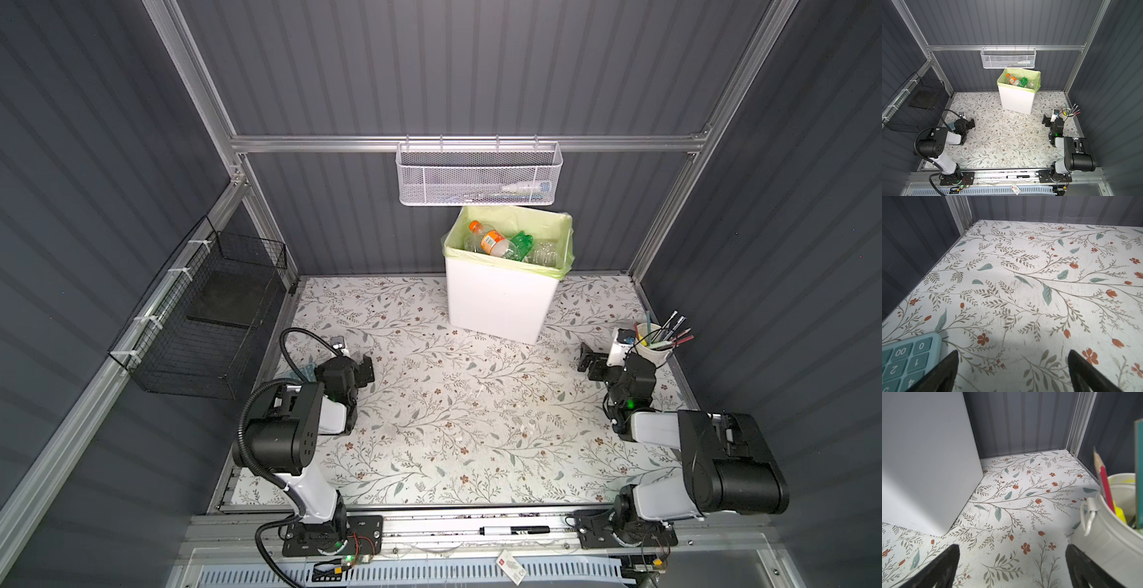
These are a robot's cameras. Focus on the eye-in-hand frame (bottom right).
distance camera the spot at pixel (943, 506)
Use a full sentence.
In this image, the depth of the spot at pixel (943, 506) is roughly 0.203 m.

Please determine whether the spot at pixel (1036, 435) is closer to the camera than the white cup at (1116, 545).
No.

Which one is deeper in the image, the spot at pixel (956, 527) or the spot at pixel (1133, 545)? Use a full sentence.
Of the two, the spot at pixel (1133, 545) and the spot at pixel (956, 527), the farther is the spot at pixel (956, 527).

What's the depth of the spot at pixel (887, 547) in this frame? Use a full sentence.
The range from the camera to the spot at pixel (887, 547) is 0.216 m.

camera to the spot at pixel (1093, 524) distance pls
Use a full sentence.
The camera is separated from the spot at pixel (1093, 524) by 0.124 m.

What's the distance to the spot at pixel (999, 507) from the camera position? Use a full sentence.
From the lens, the spot at pixel (999, 507) is about 0.259 m away.

